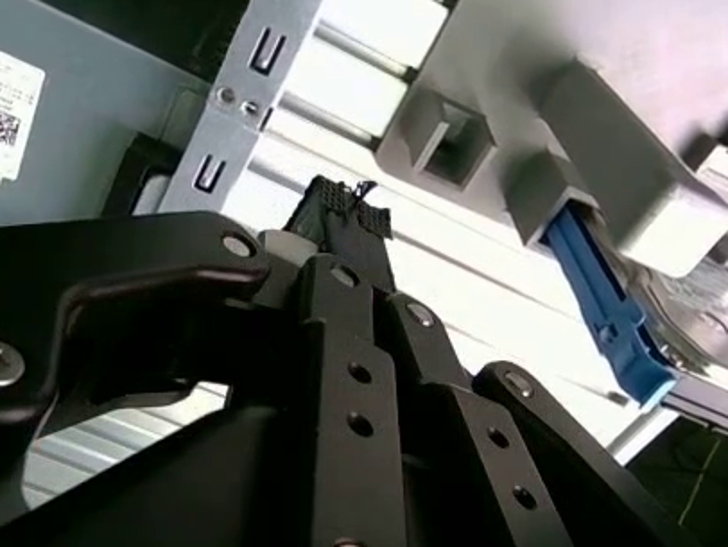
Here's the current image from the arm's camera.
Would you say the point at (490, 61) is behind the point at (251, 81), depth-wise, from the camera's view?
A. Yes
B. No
A.
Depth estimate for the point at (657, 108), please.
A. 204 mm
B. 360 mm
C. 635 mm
B.
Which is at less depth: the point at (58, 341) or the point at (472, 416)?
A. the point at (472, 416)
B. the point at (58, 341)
B.
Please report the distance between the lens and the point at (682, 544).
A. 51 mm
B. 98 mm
B.
